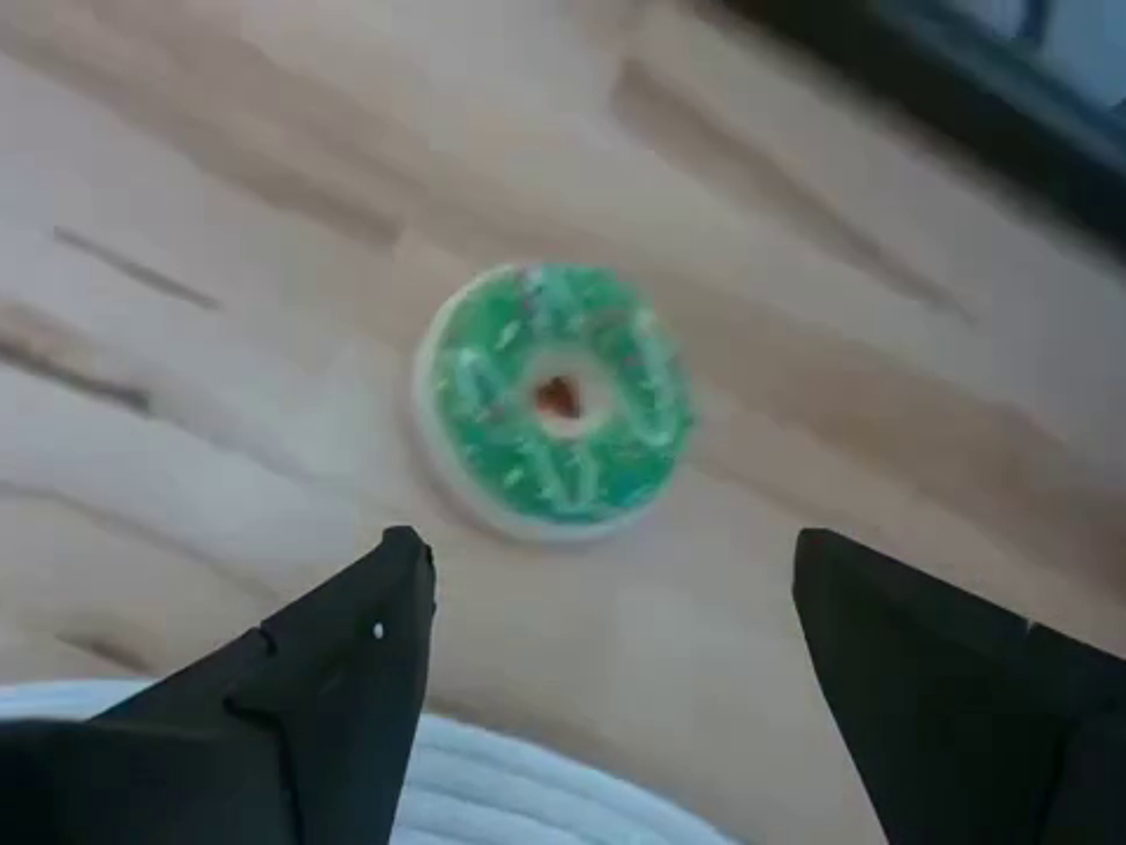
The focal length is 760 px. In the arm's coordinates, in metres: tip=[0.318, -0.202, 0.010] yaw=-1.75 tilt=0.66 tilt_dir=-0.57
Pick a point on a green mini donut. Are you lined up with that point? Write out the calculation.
Green mini donut: pixel (554, 402)
Where the gripper would land if lowered straight down: (552, 572)
Error right in the picture ≈ -0.004 m
Error up in the picture ≈ 0.027 m
Picture right, in the arm's axes = (cos(yaw), sin(yaw)) = (cos(-1.75), sin(-1.75)) = (-0.178, -0.984)
Picture up, in the arm's axes = (-sin(yaw), cos(yaw)) = (0.984, -0.178)
Move = error right * picture right + error up * picture up = -0.004 * (-0.178, -0.984) + 0.027 * (0.984, -0.178) = (0.027, -0.001) m
Goal = tip + move = (0.318, -0.202) + (0.027, -0.001) = (0.345, -0.203) m
Length of the move = sqrt(0.027^2 + (-0.001)^2) = 0.027 m
Lined up (within 0.02 m)? 0.027 >= 0.02, so no
